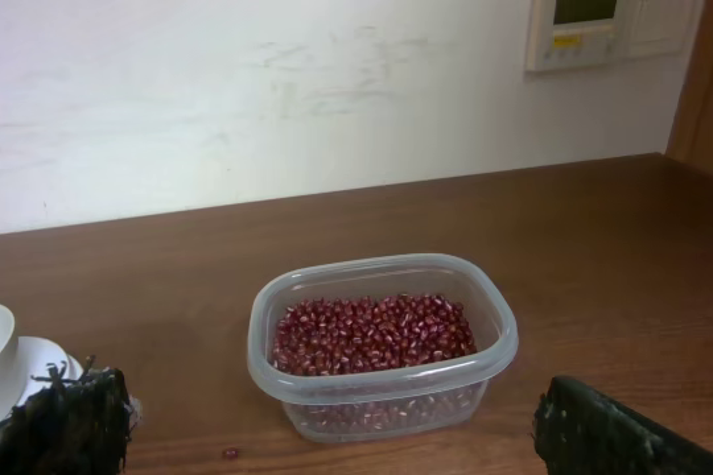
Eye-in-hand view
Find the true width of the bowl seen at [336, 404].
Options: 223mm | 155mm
155mm
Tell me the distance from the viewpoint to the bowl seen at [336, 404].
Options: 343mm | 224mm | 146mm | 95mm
224mm
